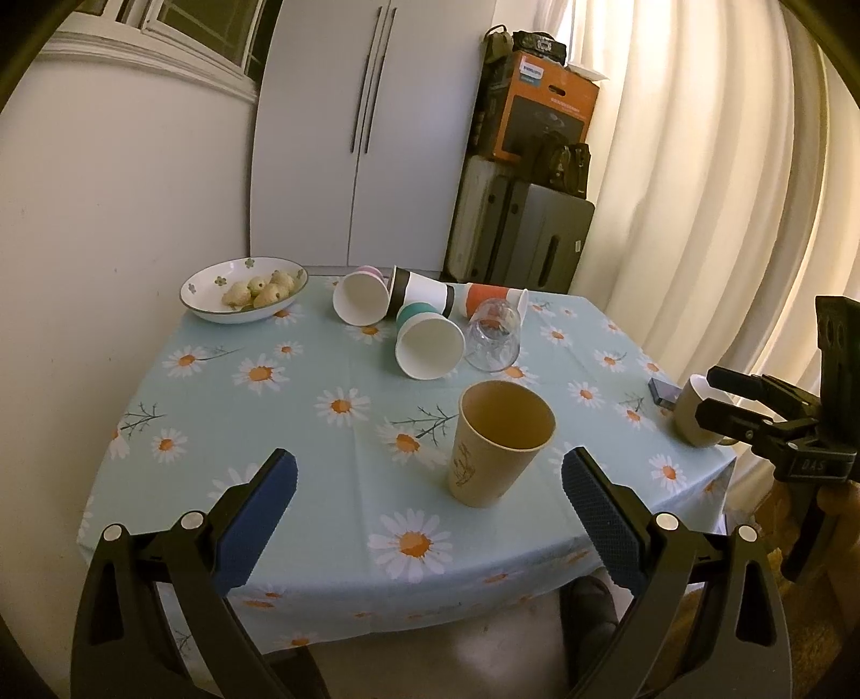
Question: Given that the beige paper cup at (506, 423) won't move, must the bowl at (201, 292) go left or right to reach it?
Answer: right

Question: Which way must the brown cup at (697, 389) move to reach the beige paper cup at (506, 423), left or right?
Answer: left

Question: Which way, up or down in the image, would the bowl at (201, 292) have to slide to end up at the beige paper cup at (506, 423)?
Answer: down

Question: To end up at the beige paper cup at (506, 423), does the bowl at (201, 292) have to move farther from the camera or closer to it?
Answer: closer

